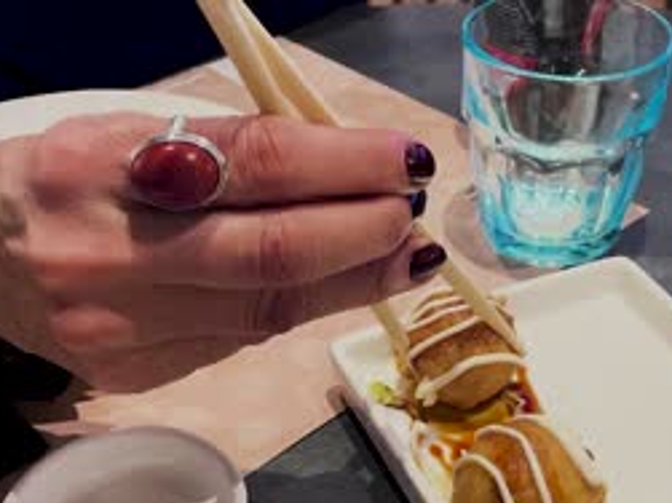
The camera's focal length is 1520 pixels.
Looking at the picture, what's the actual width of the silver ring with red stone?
Around 2.5 centimetres.
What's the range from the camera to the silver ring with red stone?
Around 40.3 centimetres.
